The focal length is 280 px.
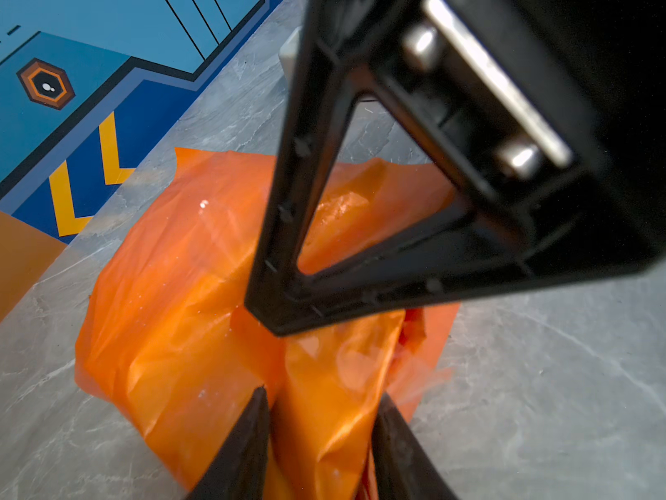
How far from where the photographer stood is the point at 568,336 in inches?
5.67

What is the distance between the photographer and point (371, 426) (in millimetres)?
81

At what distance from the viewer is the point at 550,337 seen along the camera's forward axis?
0.146 m

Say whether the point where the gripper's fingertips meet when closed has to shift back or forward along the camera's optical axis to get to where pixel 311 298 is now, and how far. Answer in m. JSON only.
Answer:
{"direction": "back", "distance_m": 0.022}

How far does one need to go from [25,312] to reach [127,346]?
312 millimetres

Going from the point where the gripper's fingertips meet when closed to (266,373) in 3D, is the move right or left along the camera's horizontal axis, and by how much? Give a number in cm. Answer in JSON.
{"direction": "left", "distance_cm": 2.0}

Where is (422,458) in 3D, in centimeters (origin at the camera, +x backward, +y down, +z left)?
(-6.6, 4.5, -2.1)

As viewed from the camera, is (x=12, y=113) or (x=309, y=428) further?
(x=12, y=113)

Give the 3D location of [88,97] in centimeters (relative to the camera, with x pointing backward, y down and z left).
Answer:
(-33.4, -17.8, 30.6)

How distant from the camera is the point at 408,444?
70 millimetres

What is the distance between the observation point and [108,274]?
15.9cm

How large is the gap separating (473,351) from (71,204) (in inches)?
18.51

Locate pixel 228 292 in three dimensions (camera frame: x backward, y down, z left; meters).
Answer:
(-0.118, 0.017, 0.045)

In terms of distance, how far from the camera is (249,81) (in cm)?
38.2

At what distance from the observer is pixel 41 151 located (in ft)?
1.024

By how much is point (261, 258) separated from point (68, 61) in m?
0.433

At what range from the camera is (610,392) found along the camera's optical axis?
0.130m

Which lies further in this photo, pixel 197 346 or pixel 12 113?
pixel 12 113

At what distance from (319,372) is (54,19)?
0.461 metres

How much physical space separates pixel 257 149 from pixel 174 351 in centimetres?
23.5

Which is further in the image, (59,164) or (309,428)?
(59,164)

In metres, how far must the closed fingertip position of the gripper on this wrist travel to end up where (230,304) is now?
0.054

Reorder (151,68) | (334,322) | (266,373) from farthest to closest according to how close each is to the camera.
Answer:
(151,68) > (266,373) > (334,322)

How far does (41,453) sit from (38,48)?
377mm

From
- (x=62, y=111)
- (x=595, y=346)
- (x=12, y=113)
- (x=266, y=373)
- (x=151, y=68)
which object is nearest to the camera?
(x=266, y=373)

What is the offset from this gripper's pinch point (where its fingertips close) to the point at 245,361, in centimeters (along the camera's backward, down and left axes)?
(-1.3, -0.9, 2.9)

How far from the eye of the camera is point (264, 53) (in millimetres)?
408
